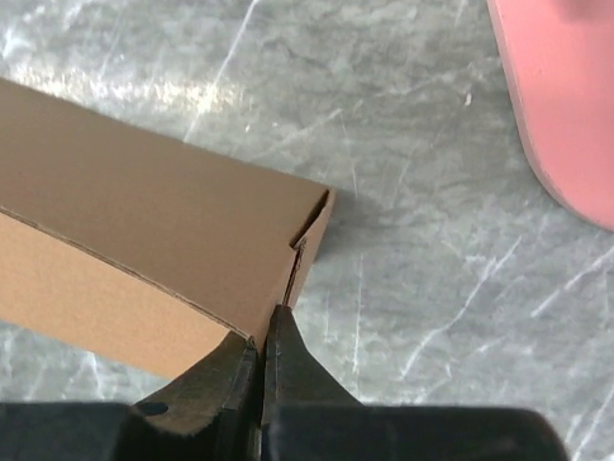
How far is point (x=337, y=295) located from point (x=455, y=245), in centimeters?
8.9 centimetres
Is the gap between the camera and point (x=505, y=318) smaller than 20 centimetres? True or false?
False
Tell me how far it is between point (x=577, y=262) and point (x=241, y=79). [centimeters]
26.3 centimetres
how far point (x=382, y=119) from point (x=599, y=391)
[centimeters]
25.0 centimetres
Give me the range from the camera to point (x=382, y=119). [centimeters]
34.1 centimetres
